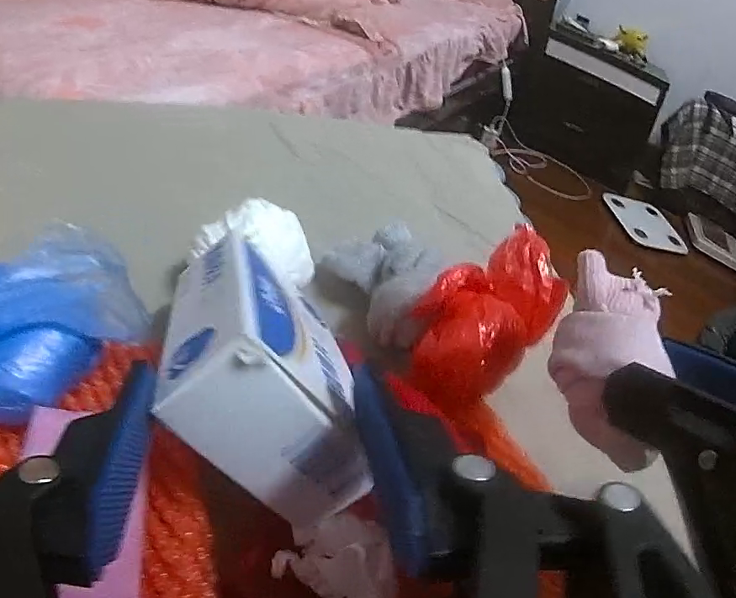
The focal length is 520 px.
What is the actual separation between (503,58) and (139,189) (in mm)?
1608

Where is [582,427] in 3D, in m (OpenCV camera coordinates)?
(0.066, 0.040, 0.145)

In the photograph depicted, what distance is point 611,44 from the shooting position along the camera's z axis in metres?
1.649

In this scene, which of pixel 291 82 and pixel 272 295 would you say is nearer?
pixel 272 295

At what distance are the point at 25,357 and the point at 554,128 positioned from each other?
195.4 cm

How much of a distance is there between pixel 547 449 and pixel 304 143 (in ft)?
0.910

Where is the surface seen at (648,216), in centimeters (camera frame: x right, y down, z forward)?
(105.0, -26.0, 168.1)

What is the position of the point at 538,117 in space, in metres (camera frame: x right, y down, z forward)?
(0.674, -0.655, 1.802)

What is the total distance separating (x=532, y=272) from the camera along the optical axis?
0.686ft

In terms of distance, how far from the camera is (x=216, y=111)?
0.389 m

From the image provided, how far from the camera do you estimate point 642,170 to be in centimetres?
192.1

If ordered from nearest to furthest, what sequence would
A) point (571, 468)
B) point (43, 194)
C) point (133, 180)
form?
point (571, 468) → point (43, 194) → point (133, 180)

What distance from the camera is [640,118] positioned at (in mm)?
1595

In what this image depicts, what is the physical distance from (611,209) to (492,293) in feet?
5.465

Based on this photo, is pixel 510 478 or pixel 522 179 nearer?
pixel 510 478

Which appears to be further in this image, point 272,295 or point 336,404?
point 272,295

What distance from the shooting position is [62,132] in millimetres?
316

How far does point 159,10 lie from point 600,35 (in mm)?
1804

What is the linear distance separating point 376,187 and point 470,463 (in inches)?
11.36

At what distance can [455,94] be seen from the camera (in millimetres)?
1318

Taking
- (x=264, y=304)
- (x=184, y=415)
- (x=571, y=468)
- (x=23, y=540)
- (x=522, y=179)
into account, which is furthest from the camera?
(x=522, y=179)

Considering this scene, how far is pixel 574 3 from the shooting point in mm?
1792

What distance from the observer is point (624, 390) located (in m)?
0.129
